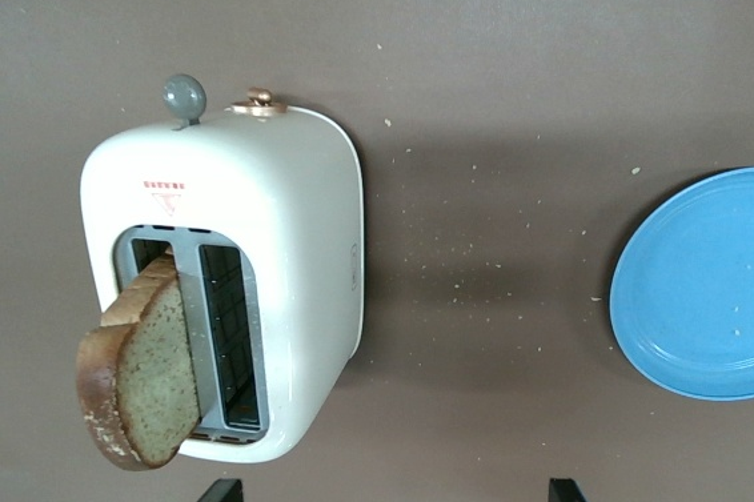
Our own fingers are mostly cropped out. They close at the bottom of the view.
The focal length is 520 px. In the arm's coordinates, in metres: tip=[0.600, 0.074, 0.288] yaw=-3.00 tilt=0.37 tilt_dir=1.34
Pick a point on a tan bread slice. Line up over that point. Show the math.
Tan bread slice: at (137, 396)
Going straight down, the gripper lands at: (466, 220)
Offset right in the image ≈ -0.157 m
Offset up in the image ≈ -0.033 m
Image right, in the arm's axes = (cos(yaw), sin(yaw)) = (cos(-3.00), sin(-3.00)) = (-0.990, -0.141)
Image up, in the arm's axes = (-sin(yaw), cos(yaw)) = (0.141, -0.990)
Move = offset right × image right + offset up × image up = -0.157 × (-0.990, -0.141) + (-0.033) × (0.141, -0.990) = (0.151, 0.055) m
New position = tip + move = (0.600, 0.074) + (0.151, 0.055) = (0.751, 0.129) m
Length of the move = √(0.151² + 0.055²) = 0.161 m
Lined up already (within 0.02 m)? 0.161 ≥ 0.02, so no
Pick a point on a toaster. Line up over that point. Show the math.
Toaster: at (247, 189)
Going straight down, the gripper lands at: (466, 220)
Offset right in the image ≈ -0.105 m
Offset up in the image ≈ 0.062 m
Image right, in the arm's axes = (cos(yaw), sin(yaw)) = (cos(-3.00), sin(-3.00)) = (-0.990, -0.141)
Image up, in the arm's axes = (-sin(yaw), cos(yaw)) = (0.141, -0.990)
Move = offset right × image right + offset up × image up = -0.105 × (-0.990, -0.141) + 0.062 × (0.141, -0.990) = (0.113, -0.047) m
New position = tip + move = (0.600, 0.074) + (0.113, -0.047) = (0.713, 0.027) m
Length of the move = √(0.113² + (-0.047)²) = 0.122 m
Lined up already (within 0.02 m)? 0.122 ≥ 0.02, so no
